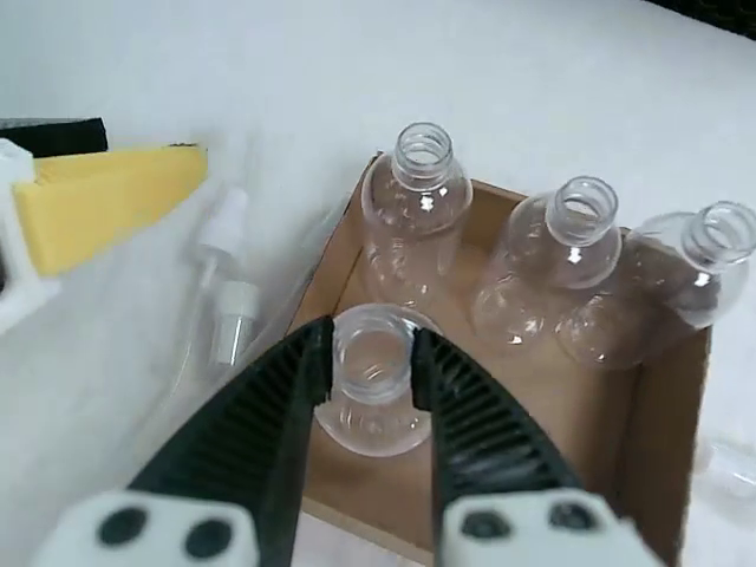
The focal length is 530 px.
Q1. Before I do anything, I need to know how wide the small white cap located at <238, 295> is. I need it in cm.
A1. 2.1 centimeters.

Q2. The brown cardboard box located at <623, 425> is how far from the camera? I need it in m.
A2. 0.254 meters.

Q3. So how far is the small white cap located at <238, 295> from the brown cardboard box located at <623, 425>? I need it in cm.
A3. 20.1 centimeters.

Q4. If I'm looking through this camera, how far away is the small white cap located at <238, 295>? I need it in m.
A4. 0.277 meters.

